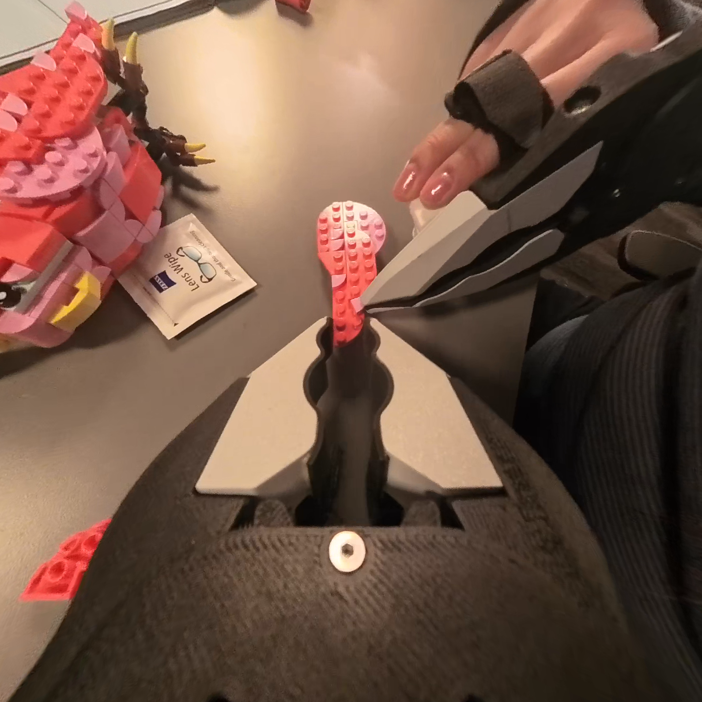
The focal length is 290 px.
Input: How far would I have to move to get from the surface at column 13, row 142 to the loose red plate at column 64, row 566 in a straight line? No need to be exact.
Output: 6 inches
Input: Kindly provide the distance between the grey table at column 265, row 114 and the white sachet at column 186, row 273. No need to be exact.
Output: 5 inches
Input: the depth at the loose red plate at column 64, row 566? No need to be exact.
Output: 4 inches
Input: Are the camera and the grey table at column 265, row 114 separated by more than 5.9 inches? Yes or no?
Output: yes
